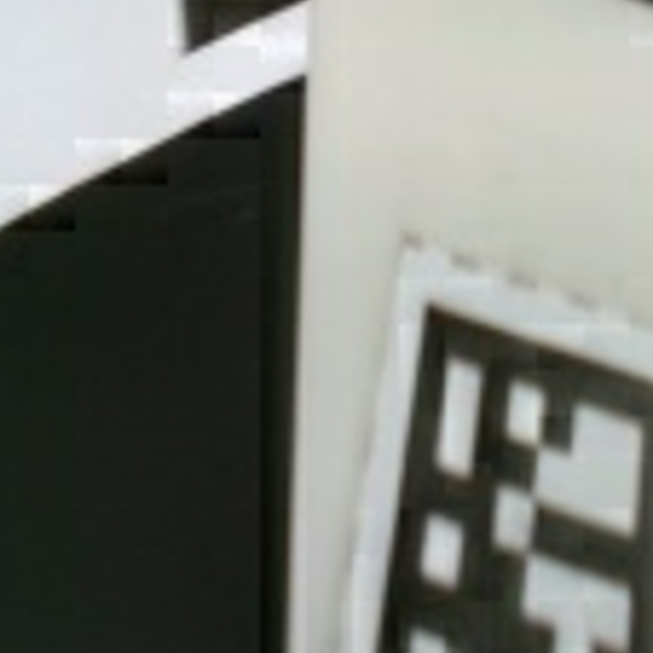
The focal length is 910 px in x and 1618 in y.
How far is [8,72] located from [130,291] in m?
0.05

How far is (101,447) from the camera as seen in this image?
202mm

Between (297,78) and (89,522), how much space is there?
0.07m

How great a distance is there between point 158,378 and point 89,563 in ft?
0.08

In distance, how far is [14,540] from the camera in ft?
0.66

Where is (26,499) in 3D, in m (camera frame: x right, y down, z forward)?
(-0.062, 0.020, 0.203)

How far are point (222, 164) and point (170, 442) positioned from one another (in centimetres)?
3.8

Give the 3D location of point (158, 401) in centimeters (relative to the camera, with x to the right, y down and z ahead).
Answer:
(-3.5, 0.9, 20.2)

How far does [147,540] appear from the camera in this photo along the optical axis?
19.6 centimetres

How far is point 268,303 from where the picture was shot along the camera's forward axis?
0.661ft

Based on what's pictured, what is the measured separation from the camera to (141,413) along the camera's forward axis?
0.20m

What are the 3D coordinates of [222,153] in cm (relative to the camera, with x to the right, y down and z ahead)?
(-2.3, -2.2, 21.2)

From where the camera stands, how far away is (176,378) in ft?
0.66

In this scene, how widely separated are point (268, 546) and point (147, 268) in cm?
4.7

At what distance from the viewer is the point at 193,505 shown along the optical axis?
19.5 centimetres

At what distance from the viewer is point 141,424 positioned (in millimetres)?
202

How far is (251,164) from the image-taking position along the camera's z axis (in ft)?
0.69
